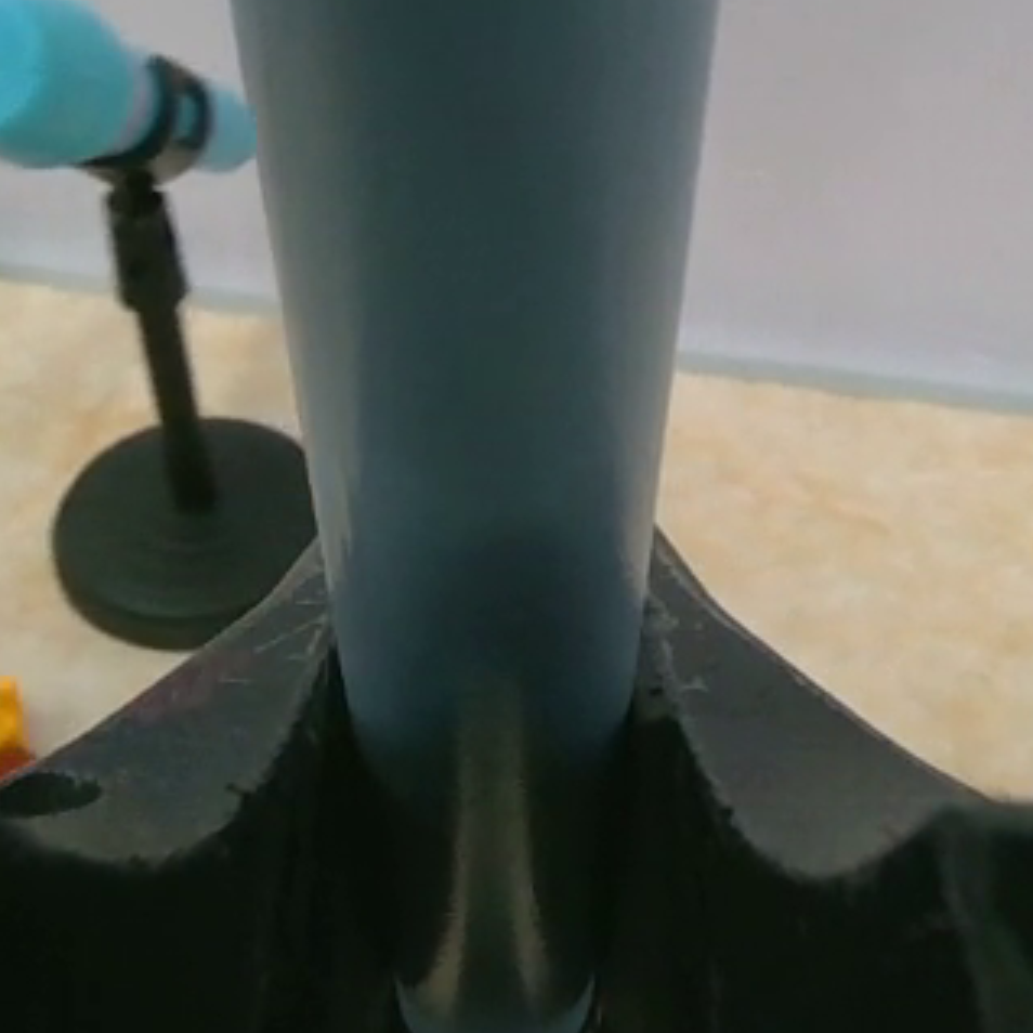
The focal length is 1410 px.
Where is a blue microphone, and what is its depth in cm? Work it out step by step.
Position in the image: (30, 82)
Endpoints: (69, 165), (99, 18)
Size in the image = sqrt((99 - 69)^2 + (165 - 18)^2) = 150 px
Physical size: about 3.8 cm
Depth = focal length * physical size / size in the image = 1410 * 3.8 / 150 = 35.7 cm
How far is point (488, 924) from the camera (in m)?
0.103
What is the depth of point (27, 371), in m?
0.630
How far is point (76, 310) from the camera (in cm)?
66.7
